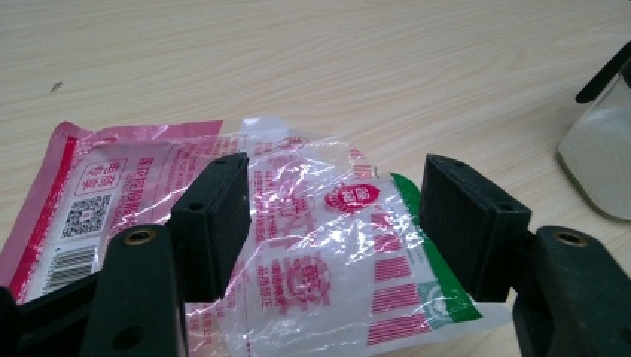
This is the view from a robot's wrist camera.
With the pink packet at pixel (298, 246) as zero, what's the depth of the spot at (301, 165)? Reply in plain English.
The distance from the camera to the spot at (301, 165) exceeds that to the pink packet at pixel (298, 246) by 26mm.
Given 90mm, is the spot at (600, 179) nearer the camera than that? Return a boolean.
false
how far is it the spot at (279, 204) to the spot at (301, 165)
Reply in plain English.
The actual distance between the spot at (279, 204) and the spot at (301, 165) is close to 26mm.
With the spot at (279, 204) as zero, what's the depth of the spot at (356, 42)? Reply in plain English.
Along the optical axis, the spot at (356, 42) is offset behind the spot at (279, 204) by 165mm.
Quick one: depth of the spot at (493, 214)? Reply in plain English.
Looking through the camera, the spot at (493, 214) is about 66mm away.
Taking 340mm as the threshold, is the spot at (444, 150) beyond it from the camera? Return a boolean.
false
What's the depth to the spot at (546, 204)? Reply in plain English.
The distance between the lens and the spot at (546, 204) is 208mm.
